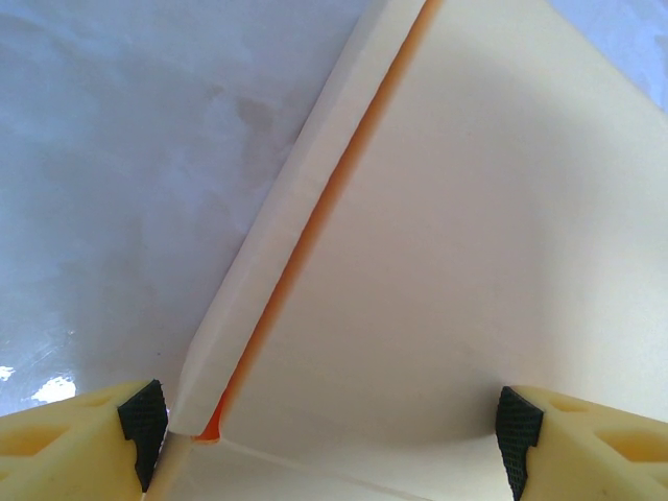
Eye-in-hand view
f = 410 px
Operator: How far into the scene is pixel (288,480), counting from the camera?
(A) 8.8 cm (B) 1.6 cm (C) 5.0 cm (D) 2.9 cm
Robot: A
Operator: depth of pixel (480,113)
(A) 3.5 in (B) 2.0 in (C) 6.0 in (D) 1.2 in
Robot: A
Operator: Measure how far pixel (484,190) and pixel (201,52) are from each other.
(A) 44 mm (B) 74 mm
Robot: B
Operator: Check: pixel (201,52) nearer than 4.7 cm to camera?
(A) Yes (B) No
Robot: B
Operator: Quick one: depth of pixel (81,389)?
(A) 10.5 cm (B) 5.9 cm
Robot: A
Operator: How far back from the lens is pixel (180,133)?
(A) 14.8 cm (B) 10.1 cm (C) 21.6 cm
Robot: B
